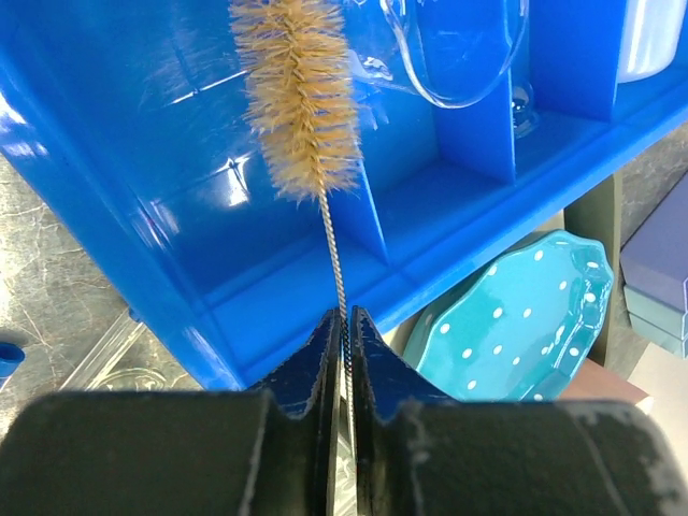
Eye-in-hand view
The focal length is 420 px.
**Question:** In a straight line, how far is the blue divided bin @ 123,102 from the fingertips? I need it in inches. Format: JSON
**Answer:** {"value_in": 4.6}

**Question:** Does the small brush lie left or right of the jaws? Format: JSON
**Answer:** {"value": "left"}

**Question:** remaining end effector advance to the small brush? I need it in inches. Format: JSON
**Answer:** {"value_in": 0.6}

